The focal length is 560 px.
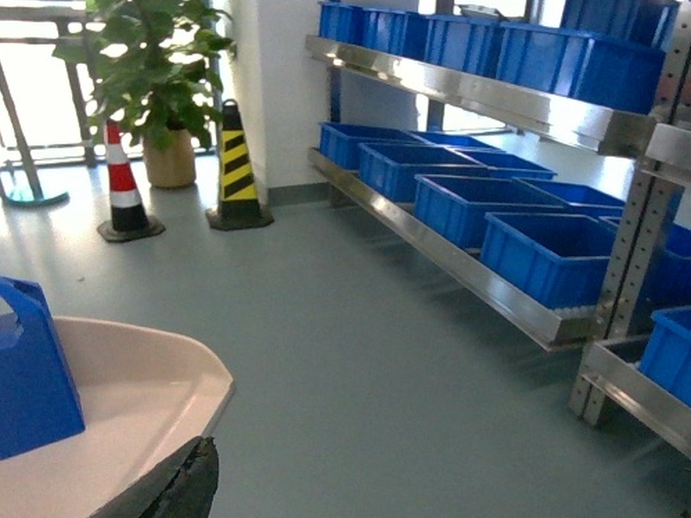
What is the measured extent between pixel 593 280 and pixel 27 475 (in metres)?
1.595

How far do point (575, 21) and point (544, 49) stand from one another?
0.752m

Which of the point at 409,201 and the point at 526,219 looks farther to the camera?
the point at 409,201

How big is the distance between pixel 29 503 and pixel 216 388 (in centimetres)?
11.0

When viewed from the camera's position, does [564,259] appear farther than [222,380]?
Yes

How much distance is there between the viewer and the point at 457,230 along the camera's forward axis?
1959mm

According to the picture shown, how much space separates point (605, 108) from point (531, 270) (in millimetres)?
535

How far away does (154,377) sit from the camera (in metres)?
0.350

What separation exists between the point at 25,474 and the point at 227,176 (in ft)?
9.176

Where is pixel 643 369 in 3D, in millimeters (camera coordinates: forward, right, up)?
(1290, 728, -268)

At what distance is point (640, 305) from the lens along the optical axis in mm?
1448

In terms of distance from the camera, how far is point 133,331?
34.7 cm

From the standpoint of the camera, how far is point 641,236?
137.8cm

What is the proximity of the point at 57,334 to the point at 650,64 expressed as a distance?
1.516m

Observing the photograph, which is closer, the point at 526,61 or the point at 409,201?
the point at 526,61

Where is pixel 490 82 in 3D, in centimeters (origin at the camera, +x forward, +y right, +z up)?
(163.0, 42.6, 51.5)

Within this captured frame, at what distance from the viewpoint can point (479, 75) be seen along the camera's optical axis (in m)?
1.725

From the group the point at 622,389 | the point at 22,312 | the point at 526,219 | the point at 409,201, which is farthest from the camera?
the point at 409,201

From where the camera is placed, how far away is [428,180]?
2.147 m

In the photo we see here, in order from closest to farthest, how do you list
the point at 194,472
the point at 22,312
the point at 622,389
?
the point at 194,472 → the point at 22,312 → the point at 622,389

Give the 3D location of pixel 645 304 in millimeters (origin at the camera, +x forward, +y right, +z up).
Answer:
(1475, 833, -124)

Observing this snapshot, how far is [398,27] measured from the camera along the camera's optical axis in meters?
2.122

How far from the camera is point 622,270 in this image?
4.748ft
